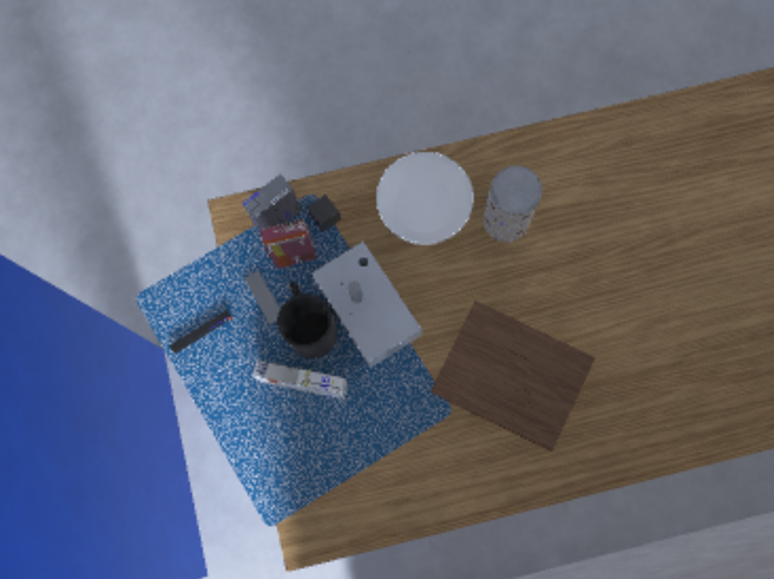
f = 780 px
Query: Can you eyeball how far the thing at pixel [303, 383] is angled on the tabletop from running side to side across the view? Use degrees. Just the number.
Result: 12
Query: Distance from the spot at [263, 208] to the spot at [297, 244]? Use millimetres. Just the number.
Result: 67
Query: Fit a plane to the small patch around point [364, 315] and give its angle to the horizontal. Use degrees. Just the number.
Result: 0
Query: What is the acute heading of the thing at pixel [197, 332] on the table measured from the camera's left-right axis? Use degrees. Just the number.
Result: 33
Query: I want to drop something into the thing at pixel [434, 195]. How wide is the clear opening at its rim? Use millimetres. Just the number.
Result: 133
